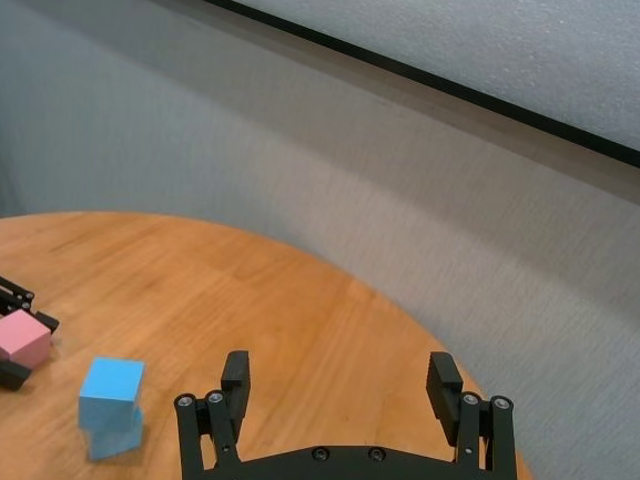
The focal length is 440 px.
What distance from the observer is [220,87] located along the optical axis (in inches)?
23.18

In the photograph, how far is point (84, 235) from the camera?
1.517 ft

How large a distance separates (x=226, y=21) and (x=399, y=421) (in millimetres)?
504

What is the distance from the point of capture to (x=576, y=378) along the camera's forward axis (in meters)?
0.432

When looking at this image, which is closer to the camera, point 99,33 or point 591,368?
point 591,368

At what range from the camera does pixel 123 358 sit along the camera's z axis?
1.116ft

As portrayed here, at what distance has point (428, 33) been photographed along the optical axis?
407 millimetres

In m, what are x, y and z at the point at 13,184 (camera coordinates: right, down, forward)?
(-0.742, -0.134, 1.037)

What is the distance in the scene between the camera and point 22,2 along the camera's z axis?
0.802 m

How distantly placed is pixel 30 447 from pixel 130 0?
62.1cm

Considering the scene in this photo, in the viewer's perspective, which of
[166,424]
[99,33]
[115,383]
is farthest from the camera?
[99,33]

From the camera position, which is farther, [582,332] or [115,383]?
[582,332]

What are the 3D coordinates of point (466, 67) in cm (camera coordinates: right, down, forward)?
(13.1, -15.5, 39.6)

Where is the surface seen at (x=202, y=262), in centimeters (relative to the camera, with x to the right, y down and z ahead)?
(-13.1, 2.5, 48.3)

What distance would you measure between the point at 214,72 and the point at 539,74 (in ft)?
1.319

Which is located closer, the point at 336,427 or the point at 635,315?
the point at 336,427

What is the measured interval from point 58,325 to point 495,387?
0.434m

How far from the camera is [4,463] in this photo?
25.0cm

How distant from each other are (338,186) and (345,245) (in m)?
0.073

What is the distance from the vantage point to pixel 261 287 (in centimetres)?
47.4

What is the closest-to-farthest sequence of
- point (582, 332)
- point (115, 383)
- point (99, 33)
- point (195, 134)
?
point (115, 383) → point (582, 332) → point (195, 134) → point (99, 33)

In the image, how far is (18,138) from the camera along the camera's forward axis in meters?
0.957

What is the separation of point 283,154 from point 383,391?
0.316m
